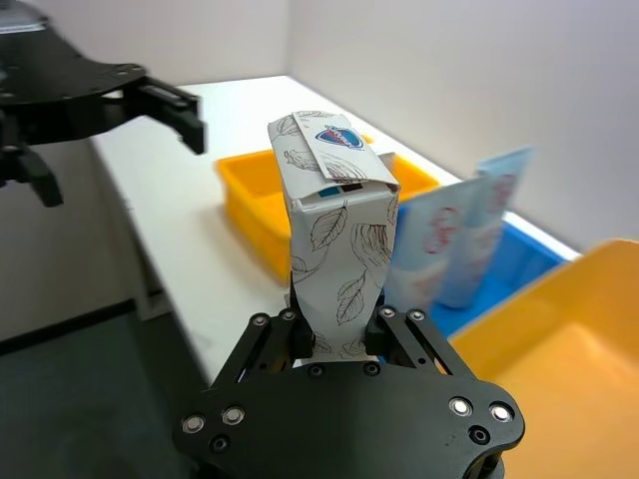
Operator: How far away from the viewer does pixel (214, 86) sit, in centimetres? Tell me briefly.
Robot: Pixel (214, 86) sits 89.1 cm from the camera.
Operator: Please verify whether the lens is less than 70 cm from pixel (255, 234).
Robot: yep
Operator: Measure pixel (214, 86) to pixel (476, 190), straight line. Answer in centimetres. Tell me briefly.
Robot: Taking depth into account, pixel (214, 86) and pixel (476, 190) are 74.6 cm apart.
